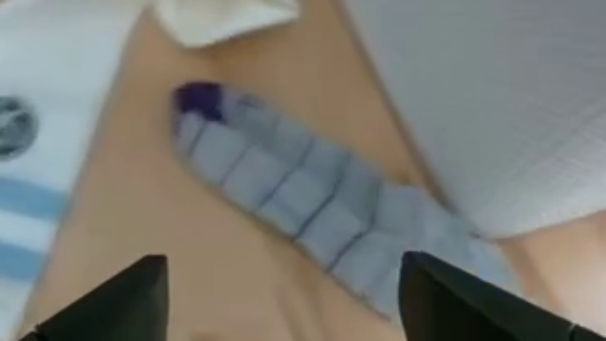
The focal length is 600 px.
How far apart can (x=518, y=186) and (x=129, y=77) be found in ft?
0.62

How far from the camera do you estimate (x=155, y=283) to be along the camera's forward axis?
0.301 feet

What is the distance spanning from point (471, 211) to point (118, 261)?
0.17m

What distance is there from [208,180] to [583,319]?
0.19 m

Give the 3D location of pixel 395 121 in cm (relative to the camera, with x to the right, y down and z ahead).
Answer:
(4.9, -2.6, 32.9)

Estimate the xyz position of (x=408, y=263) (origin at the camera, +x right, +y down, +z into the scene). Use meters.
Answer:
(0.018, 0.016, 0.104)

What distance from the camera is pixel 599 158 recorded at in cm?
22.2

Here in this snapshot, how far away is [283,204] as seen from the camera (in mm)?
275

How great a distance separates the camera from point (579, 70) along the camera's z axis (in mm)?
211

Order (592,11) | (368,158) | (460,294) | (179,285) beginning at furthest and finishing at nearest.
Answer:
1. (368,158)
2. (179,285)
3. (592,11)
4. (460,294)

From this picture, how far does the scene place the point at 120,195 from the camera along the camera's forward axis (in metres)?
0.27

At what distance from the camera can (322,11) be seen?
0.36 metres

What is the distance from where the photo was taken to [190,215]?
272 millimetres

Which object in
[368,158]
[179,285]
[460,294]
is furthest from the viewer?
[368,158]

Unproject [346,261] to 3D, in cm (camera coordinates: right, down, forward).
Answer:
(1.9, 4.1, 27.1)

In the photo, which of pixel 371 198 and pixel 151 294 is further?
pixel 371 198

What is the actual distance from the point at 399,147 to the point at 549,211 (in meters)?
0.08

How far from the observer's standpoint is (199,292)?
25.5cm

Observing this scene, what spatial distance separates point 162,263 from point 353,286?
0.18 metres

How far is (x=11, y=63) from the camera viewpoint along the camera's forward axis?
0.28 m

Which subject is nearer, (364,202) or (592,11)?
(592,11)
